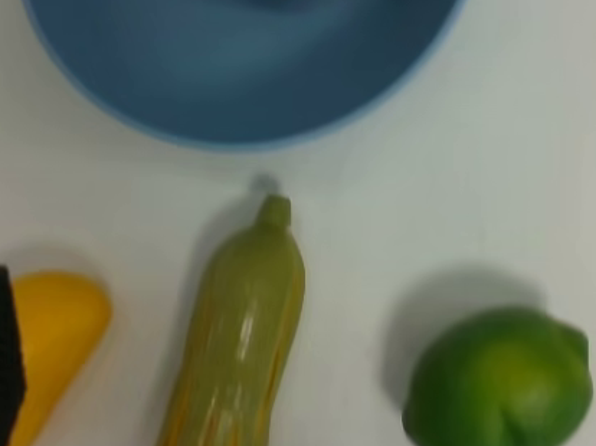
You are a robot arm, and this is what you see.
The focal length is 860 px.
Question: If the wrist turned the camera away from the lime, would it be turning left or right?
Answer: left

Question: Drag the bowl @ x=203, y=56 horizontally toward the nearest side edge of the frame. Which of its sides is at the back, left or right?
Answer: right

Question: For a narrow frame that holds only half the photo, left or right, which half should go in so the lime is excluded?
Answer: left

